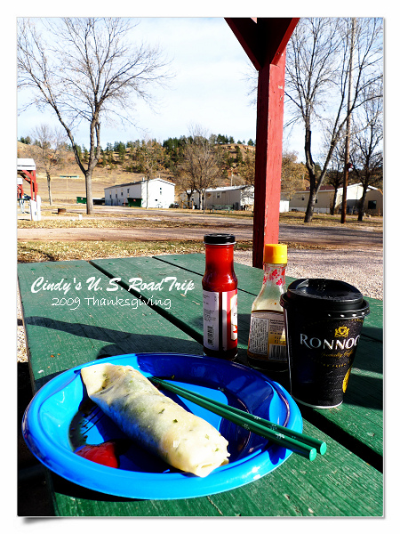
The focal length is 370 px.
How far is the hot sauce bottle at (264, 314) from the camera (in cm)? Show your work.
Opposite edges: (268, 243), (268, 369)
Actual size ≈ 27.0 cm
Apparent size = 369 - 243 = 126 px
Distance = focal length * actual size / apparent size = 370 * 27.0 / 126 = 79.3 cm
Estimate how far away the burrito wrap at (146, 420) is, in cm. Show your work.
Opposite edges: (84, 367), (218, 466)
Actual size ≈ 25.1 cm
Apparent size = sqrt((218 - 84)^2 + (466 - 367)^2) = 167 px
Distance = focal length * actual size / apparent size = 370 * 25.1 / 167 = 55.6 cm
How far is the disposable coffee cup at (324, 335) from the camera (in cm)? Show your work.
Opposite edges: (322, 278), (322, 408)
Actual size ≈ 22.2 cm
Apparent size = 408 - 278 = 130 px
Distance = focal length * actual size / apparent size = 370 * 22.2 / 130 = 63.2 cm
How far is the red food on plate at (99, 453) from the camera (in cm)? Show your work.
Opposite edges: (75, 453), (115, 447)
Actual size ≈ 6.0 cm
Apparent size = sqrt((115 - 75)^2 + (453 - 447)^2) = 40 px
Distance = focal length * actual size / apparent size = 370 * 6.0 / 40 = 55.5 cm
